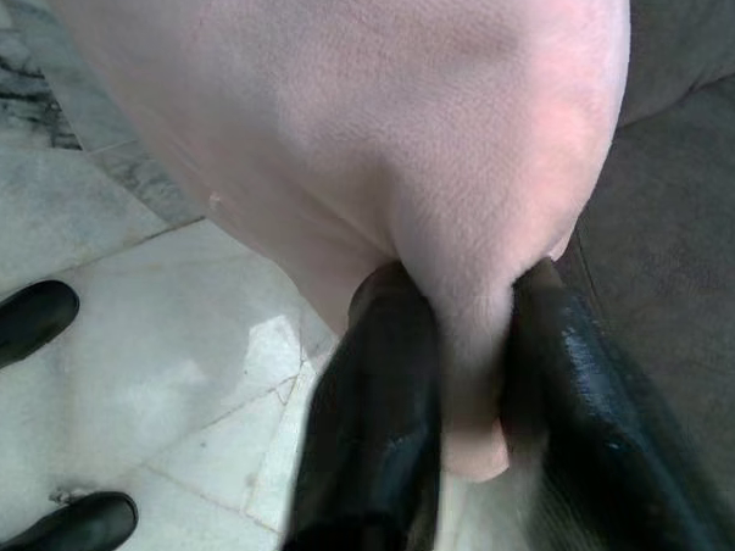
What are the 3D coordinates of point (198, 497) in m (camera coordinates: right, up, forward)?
(-0.211, -0.278, 0.624)

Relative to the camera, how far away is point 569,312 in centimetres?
6.3

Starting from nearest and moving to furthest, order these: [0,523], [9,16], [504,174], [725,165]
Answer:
1. [504,174]
2. [725,165]
3. [0,523]
4. [9,16]

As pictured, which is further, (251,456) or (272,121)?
(251,456)

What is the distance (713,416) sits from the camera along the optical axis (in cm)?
38.9

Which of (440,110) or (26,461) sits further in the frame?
(26,461)

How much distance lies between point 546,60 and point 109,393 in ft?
2.234

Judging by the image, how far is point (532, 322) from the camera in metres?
0.064

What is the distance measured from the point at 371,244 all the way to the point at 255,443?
63.6 centimetres

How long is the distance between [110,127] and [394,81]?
2.426ft

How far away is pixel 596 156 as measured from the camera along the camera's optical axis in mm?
72

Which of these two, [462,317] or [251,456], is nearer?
[462,317]

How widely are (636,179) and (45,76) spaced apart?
74.4 cm

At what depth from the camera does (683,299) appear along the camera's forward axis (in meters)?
0.388

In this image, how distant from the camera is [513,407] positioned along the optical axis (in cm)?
7.0

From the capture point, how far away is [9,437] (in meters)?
0.588

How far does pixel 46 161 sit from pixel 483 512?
787mm

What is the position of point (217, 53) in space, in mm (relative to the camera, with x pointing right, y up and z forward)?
(-24, 36, 80)

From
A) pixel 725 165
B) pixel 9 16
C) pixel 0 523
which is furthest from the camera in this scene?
pixel 9 16

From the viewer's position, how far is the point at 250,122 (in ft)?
0.268

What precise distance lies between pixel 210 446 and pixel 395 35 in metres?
0.659

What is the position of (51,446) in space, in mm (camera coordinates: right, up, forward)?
(-377, -204, 599)

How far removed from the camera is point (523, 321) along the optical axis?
0.216ft
